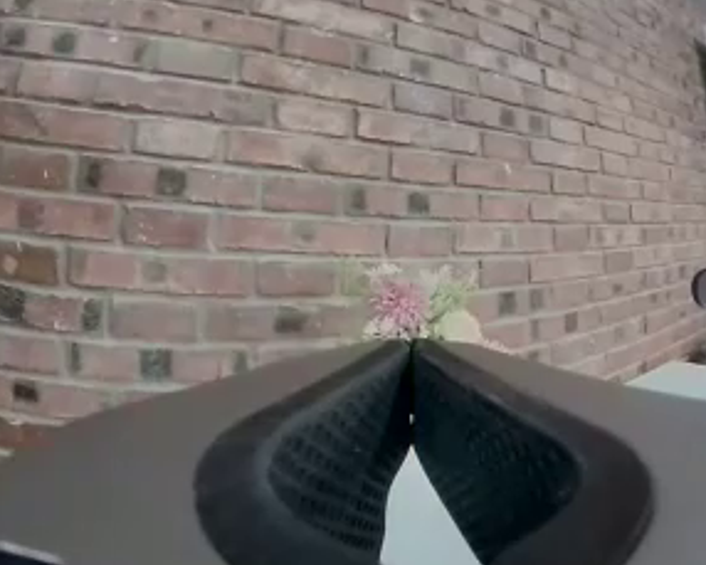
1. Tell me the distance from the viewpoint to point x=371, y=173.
57.1 centimetres.
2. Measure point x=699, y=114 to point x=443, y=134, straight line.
127.9 centimetres.
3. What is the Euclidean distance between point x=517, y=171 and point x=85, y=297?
75.1 centimetres.
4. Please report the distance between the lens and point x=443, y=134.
60.8 centimetres.
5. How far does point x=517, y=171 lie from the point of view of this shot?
67.2 centimetres.
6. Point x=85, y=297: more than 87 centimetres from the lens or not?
No.
